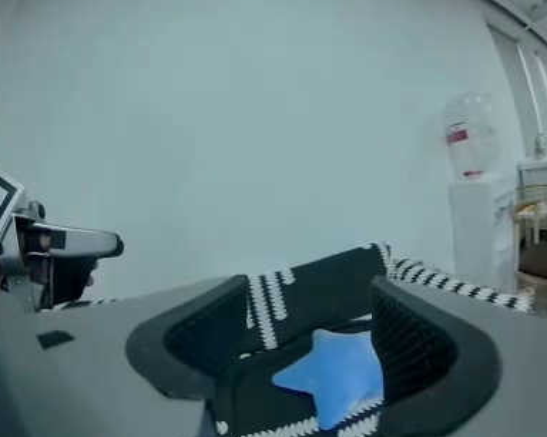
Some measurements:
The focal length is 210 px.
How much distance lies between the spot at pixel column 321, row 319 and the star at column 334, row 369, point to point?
It comes to 35.3 centimetres.
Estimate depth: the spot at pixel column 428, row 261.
Depth: 99.8 centimetres.
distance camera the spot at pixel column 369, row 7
Approximately 80.2 centimetres.
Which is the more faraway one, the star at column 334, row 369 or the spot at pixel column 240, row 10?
the spot at pixel column 240, row 10
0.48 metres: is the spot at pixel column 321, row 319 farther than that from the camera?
yes
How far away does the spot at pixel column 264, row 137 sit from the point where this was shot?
Approximately 83.5 centimetres.
